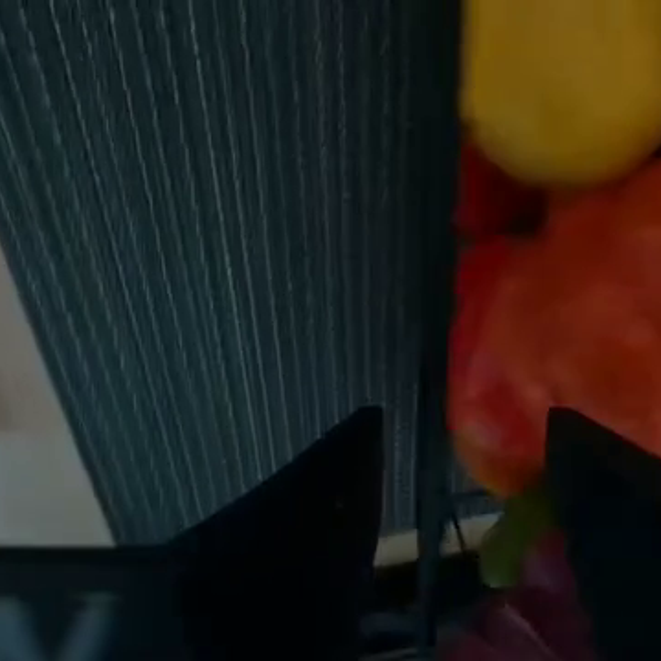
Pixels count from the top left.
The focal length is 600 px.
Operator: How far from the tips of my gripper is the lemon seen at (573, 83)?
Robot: The gap is 8.0 cm.
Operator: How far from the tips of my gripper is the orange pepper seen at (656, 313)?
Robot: The gap is 5.5 cm.
